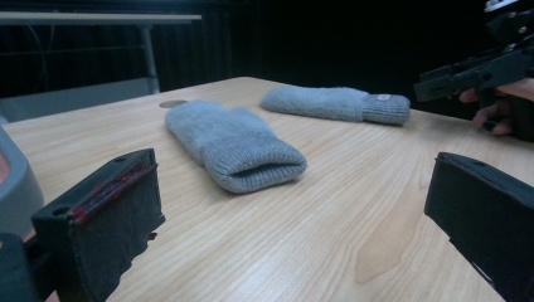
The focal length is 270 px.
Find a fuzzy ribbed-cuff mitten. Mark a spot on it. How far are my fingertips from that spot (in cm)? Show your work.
Where the fingertips would meet: pixel (290, 169), depth: about 11.4 cm
Fuzzy ribbed-cuff mitten: pixel (345, 103), depth: about 39.1 cm
Ahead = object depth - fingertip depth = 39.1 - 11.4 = 27.7 cm
Right of the fingertips: about 10.3 cm
Down from the fingertips: about -7.6 cm
Straight-line distance = sqrt(ahead^2 + right^2 + down^2) = sqrt(27.7^2 + 10.3^2 + (-7.6)^2) = 30.5 cm
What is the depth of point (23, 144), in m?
0.32
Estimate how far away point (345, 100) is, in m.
0.40
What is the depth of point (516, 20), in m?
0.29
